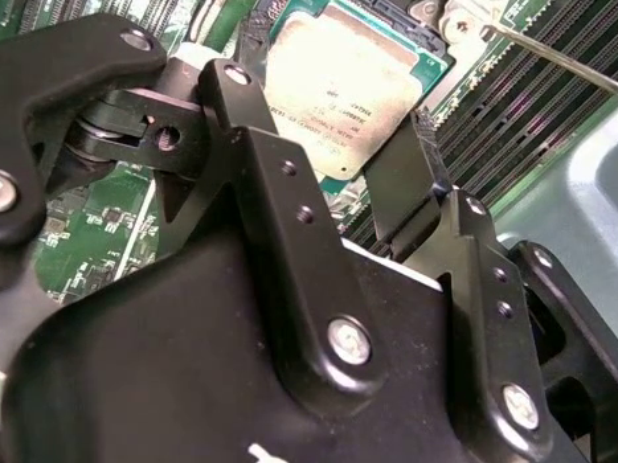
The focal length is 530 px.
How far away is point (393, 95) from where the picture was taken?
0.489ft

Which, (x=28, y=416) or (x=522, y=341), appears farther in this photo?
(x=522, y=341)

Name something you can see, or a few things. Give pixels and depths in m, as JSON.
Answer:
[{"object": "cpu", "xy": [344, 102], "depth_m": 0.149}, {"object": "thin locking lever", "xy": [616, 89], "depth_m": 0.107}]

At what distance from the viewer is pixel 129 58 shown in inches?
3.89

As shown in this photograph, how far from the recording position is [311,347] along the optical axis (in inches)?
2.59

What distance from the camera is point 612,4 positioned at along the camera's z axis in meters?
0.142

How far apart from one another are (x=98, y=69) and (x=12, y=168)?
0.107 ft

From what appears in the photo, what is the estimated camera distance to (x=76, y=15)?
13.0 cm

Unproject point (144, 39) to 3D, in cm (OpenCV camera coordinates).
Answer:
(-3.4, -4.0, 10.7)

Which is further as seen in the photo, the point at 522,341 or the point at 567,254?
the point at 567,254

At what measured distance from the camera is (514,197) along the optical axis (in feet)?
0.624

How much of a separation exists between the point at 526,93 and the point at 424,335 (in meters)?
0.105

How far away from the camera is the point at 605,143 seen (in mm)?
173

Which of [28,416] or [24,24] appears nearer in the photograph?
[28,416]

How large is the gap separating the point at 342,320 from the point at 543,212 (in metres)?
0.137

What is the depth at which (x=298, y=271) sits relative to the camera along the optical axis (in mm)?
74

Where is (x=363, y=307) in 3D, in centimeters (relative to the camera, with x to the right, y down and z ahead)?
(0.8, 1.1, 7.5)

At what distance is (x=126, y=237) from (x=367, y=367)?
143 millimetres
